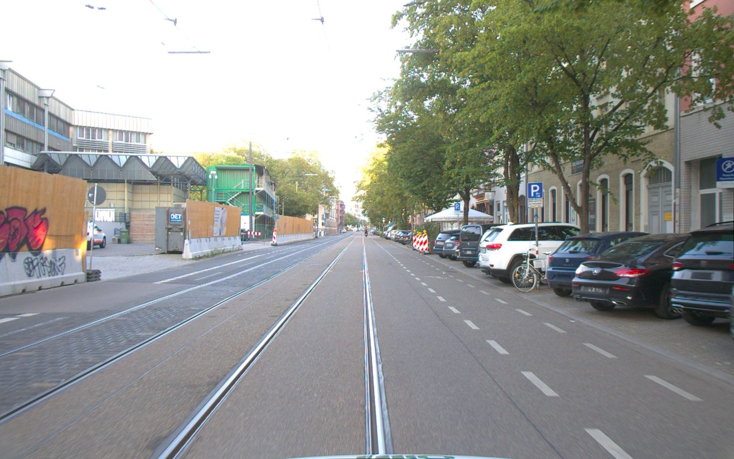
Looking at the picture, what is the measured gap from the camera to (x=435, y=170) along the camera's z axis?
44673mm

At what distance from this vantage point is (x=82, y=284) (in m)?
18.6

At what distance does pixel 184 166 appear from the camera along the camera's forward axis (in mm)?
68277

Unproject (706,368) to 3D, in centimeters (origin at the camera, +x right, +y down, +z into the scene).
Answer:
(388, 159, 718)

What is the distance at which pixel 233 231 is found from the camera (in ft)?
143

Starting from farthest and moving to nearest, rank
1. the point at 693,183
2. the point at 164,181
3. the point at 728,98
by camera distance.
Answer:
the point at 164,181 > the point at 693,183 > the point at 728,98

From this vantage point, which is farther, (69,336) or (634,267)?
(634,267)

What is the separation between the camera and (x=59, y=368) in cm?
681

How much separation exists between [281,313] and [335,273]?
34.4 feet

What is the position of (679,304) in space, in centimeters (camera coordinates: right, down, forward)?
(486, 119, 981)

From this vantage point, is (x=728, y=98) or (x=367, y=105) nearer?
(x=728, y=98)

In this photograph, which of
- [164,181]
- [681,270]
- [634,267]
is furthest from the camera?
[164,181]

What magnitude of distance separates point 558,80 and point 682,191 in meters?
6.94

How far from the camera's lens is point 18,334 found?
9222 millimetres

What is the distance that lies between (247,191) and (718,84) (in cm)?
6423

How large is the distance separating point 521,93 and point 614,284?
7080mm

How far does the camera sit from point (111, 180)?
2637 inches

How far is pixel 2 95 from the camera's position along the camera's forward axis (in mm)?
56003

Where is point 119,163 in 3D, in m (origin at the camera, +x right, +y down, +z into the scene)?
(-27.44, -6.44, 66.80)

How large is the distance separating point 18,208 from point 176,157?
53.3m

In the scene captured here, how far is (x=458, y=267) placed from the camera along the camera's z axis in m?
26.3

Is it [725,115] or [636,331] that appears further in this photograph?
[725,115]

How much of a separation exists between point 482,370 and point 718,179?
1412cm
